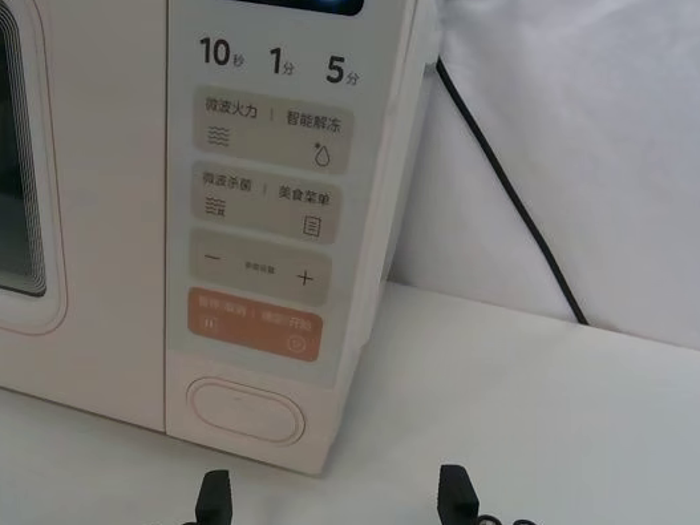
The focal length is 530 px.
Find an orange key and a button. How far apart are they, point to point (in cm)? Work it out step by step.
Orange key: pixel (254, 327), depth ≈ 22.1 cm
Button: pixel (243, 411), depth ≈ 24.3 cm
Gap across the image ≈ 4.0 cm
Depth gap = 24.3 - 22.1 = 2.2 cm
Straight-line distance = sqrt(gap across the image^2 + depth gap^2) = sqrt(4.0^2 + 2.2^2) = 4.6 cm
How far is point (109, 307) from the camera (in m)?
0.237
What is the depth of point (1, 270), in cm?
24.7
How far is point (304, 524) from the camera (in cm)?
24.2
